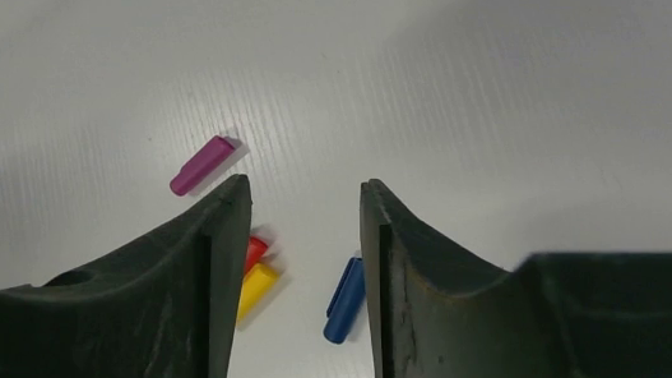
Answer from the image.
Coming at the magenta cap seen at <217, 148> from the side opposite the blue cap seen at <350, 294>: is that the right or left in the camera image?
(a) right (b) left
b
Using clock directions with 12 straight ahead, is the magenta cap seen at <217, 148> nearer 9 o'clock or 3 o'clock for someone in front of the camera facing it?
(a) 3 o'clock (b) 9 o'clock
a
